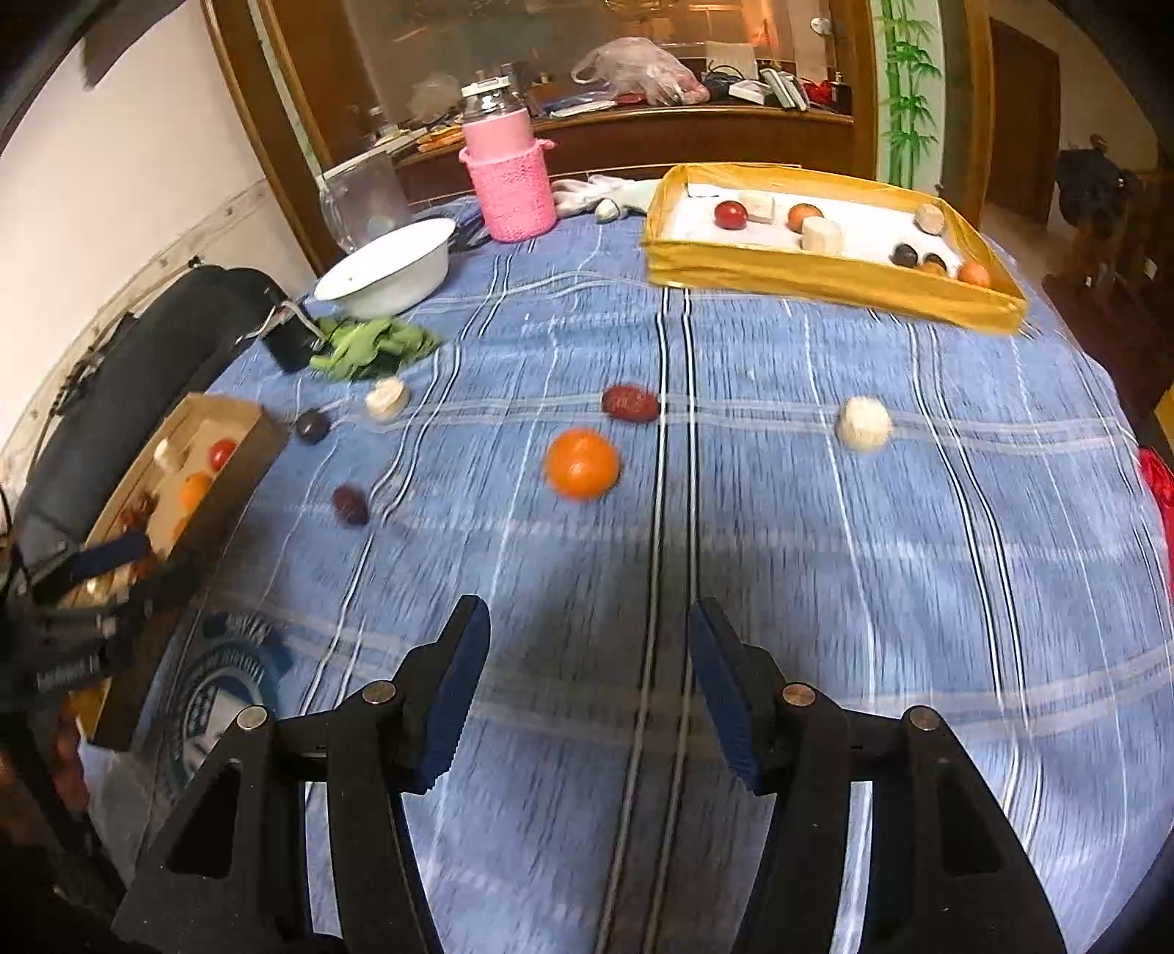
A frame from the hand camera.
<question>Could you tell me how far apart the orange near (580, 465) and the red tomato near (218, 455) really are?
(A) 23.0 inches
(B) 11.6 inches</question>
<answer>B</answer>
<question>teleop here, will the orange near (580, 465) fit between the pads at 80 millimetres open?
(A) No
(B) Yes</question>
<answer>B</answer>
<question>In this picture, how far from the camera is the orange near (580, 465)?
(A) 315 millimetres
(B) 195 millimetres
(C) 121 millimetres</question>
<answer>B</answer>
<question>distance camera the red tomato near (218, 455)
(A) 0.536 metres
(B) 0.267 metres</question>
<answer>B</answer>
